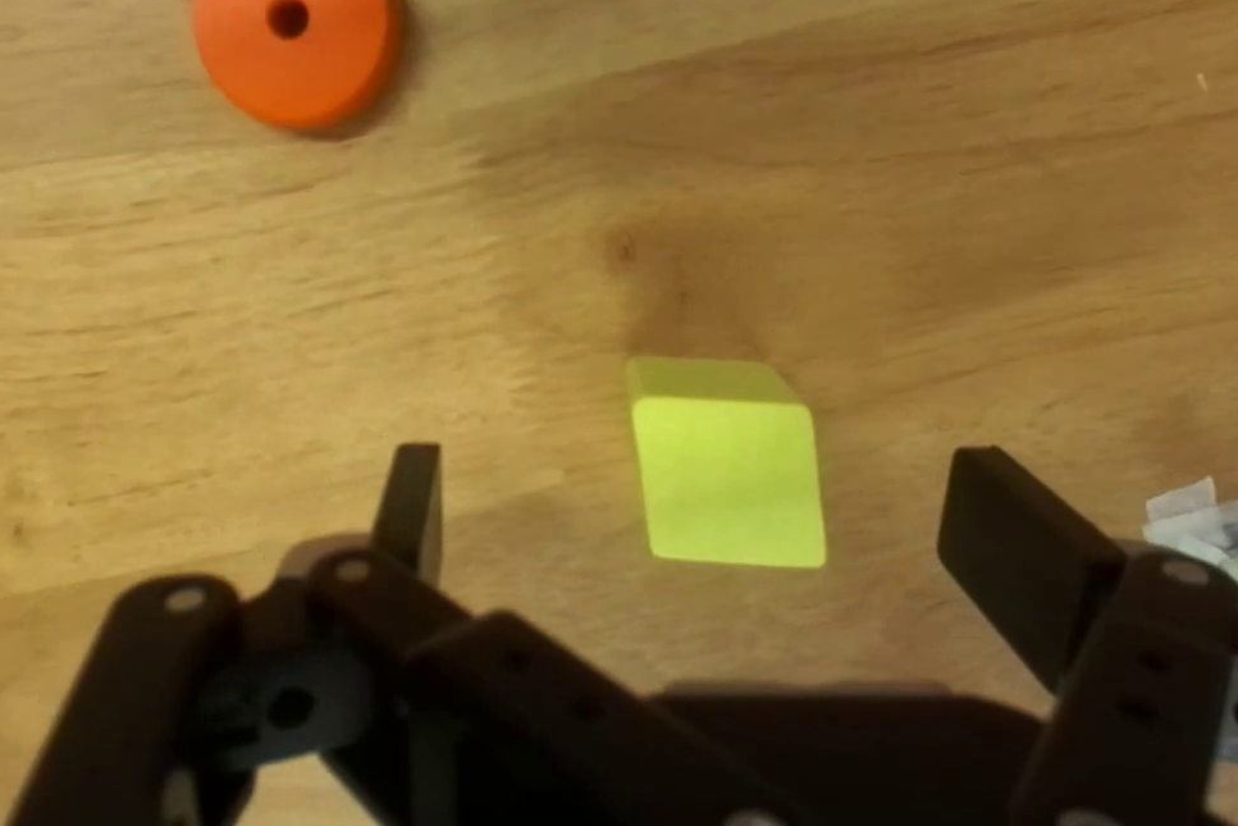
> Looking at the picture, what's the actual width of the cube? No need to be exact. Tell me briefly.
The physical width of the cube comes out to 1 inch.
